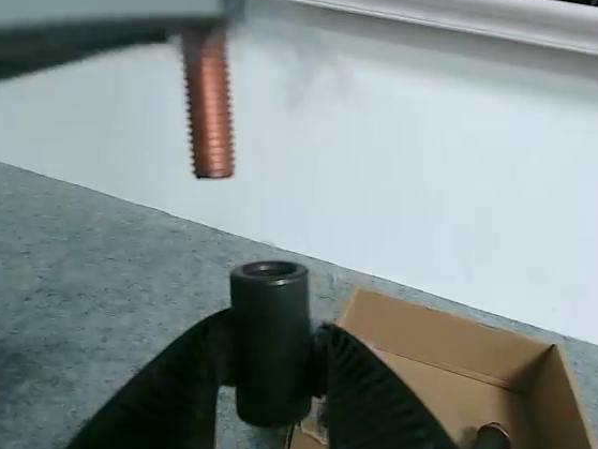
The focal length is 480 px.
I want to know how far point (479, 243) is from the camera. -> Looks like 49.8cm.
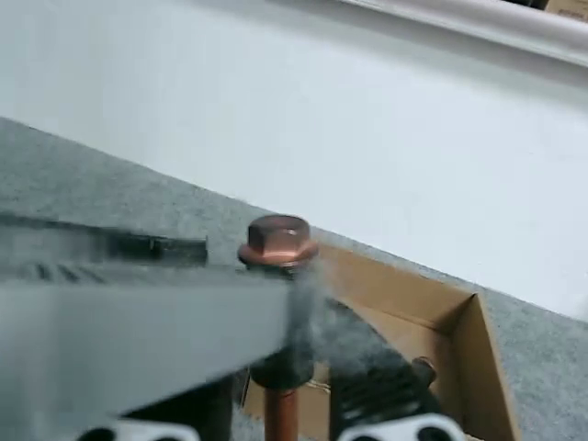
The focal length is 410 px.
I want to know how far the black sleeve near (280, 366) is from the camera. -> Looks like 11.7cm.
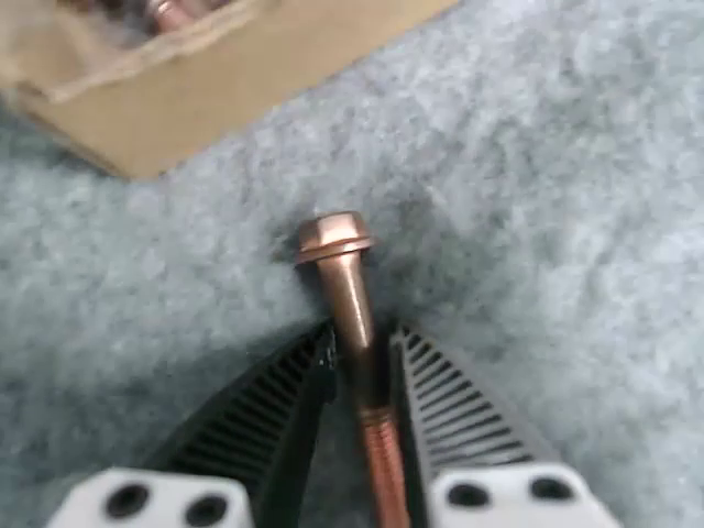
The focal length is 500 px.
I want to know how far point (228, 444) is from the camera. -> Looks like 8.9cm.
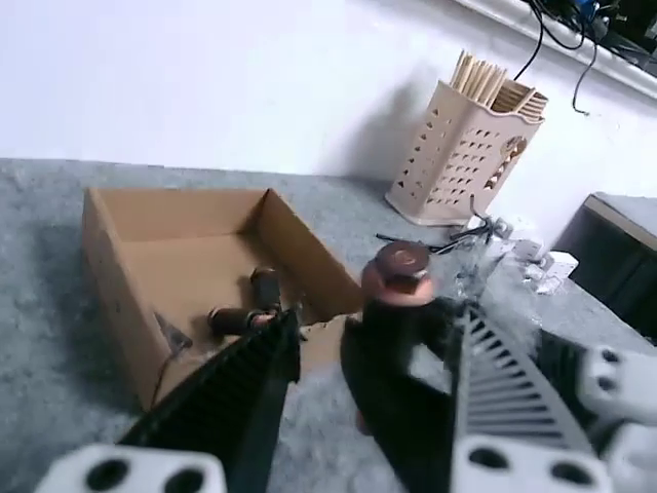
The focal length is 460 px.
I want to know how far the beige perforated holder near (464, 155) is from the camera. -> Looks like 56.1cm.
